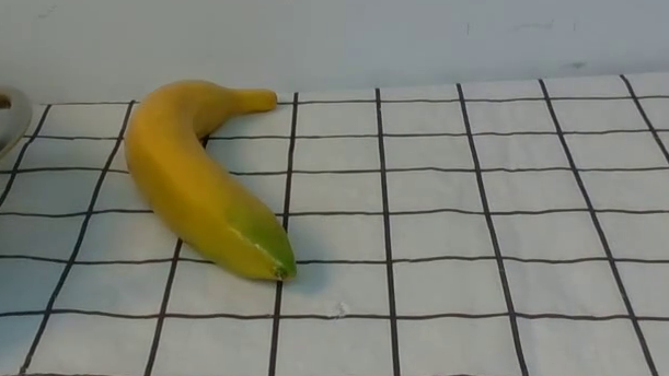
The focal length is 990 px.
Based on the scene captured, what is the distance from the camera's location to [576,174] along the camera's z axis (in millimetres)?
500

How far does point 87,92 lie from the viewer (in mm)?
585

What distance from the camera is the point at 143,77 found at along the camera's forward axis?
1.904ft

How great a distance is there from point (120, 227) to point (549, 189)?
0.679ft

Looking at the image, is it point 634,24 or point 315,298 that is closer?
point 315,298

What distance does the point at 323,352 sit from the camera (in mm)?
385

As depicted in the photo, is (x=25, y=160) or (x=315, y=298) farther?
(x=25, y=160)

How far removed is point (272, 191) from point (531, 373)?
0.561 feet

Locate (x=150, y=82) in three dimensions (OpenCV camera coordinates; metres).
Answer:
(-0.109, -0.062, 0.583)

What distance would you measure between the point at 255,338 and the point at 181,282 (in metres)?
0.051

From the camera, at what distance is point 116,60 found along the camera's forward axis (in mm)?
575

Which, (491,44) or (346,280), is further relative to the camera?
(491,44)

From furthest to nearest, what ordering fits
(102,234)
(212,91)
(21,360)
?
(212,91)
(102,234)
(21,360)

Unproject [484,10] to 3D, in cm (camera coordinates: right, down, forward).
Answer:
(8.4, -10.0, 56.9)

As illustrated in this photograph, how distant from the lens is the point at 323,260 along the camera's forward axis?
1.439ft

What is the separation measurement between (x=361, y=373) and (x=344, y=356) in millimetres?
11

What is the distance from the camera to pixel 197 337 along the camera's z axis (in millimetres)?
394

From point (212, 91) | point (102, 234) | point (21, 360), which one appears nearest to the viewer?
point (21, 360)

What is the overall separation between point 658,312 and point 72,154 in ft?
0.998

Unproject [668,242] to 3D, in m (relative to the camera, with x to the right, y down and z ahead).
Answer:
(0.146, 0.024, 0.446)

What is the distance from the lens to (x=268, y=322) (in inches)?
15.82

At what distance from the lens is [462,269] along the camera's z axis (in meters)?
0.430

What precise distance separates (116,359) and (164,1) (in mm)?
245
